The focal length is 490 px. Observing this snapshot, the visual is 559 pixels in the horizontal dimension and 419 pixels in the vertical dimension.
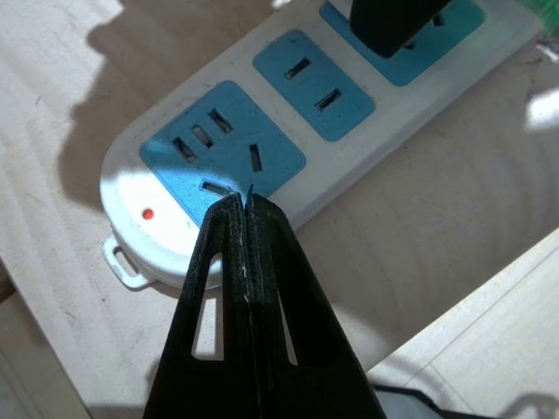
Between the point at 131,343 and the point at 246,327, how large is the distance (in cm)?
7.5

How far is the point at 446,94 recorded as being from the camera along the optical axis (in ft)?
0.518

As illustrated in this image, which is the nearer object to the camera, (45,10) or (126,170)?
(126,170)

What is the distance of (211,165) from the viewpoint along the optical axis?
0.466 ft

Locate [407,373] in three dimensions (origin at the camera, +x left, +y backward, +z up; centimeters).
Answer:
(-20.7, -83.9, -27.0)

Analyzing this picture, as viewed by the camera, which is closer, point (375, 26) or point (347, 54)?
point (375, 26)

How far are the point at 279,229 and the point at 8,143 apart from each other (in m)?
0.111

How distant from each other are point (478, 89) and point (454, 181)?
0.035 meters

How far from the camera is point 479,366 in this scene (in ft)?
2.793

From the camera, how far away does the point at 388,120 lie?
150mm

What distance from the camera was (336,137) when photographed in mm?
146

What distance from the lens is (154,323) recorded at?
152 mm

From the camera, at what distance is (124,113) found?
17.1cm

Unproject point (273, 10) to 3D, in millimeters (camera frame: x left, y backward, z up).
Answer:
(3, -188, 74)

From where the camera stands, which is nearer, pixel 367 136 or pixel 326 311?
pixel 326 311

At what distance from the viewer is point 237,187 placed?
140mm

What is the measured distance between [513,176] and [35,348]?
864 millimetres
